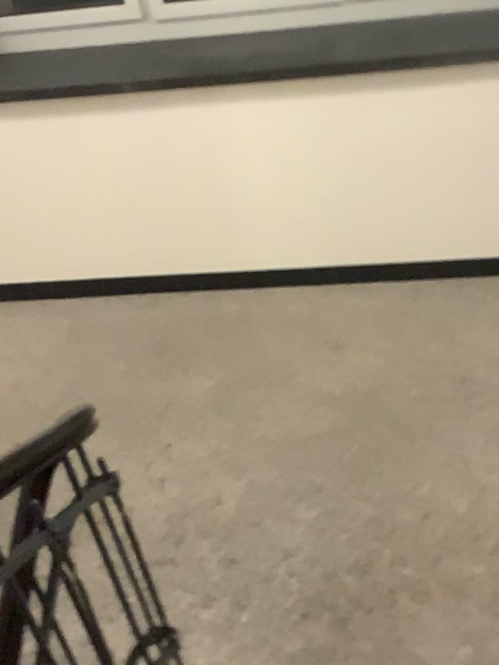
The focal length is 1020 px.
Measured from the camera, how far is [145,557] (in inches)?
127

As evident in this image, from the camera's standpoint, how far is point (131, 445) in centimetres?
362

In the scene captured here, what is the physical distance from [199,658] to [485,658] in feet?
2.47

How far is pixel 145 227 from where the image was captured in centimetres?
430

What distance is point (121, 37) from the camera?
3.92 metres

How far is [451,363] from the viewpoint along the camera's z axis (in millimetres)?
3648

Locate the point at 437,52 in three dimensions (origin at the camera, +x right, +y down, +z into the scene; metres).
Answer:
(0.67, -1.01, 3.60)

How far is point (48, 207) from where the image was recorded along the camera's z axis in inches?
170

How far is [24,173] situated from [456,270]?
1807 mm

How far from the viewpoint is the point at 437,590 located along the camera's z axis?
9.50 ft

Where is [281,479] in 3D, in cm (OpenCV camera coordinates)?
(11, 48, 337)

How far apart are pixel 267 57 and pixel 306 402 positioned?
1.28 meters

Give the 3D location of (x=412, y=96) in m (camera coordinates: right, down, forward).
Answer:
(0.60, -0.88, 3.72)

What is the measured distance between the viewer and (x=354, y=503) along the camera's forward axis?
3.22 m

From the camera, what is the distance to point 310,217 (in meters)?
4.12
